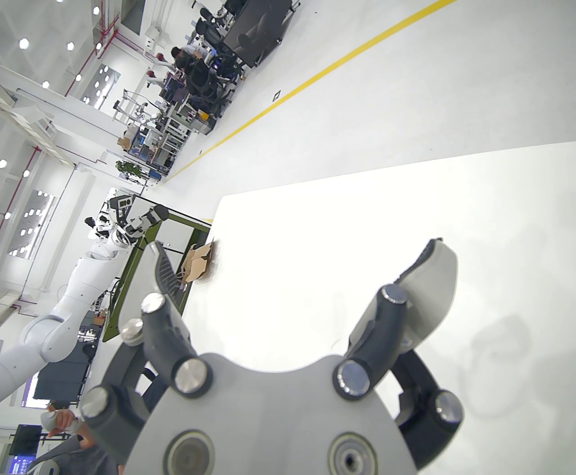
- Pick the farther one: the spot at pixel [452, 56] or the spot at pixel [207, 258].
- Between the spot at pixel [452, 56] and the spot at pixel [207, 258], the object deeper in the scene is the spot at pixel [452, 56].
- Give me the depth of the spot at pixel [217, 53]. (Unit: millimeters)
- From the look of it, the spot at pixel [217, 53] is 3250 millimetres from the camera.
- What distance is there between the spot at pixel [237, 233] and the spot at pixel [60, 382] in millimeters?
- The straight-line distance between the spot at pixel [237, 233] and the spot at pixel [60, 382] is 5146 millimetres.
